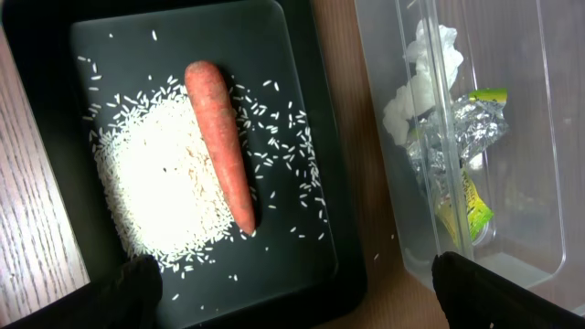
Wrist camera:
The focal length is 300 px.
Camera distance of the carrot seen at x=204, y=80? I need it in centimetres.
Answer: I'd say 21.5 cm.
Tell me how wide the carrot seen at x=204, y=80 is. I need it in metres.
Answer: Looks like 0.023 m.
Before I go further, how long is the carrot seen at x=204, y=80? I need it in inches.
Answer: Approximately 5.4 in.
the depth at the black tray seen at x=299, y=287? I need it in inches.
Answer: Maybe 10.5 in.
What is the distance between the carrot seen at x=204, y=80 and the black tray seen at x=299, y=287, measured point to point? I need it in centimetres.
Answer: Straight line: 19.2 cm.
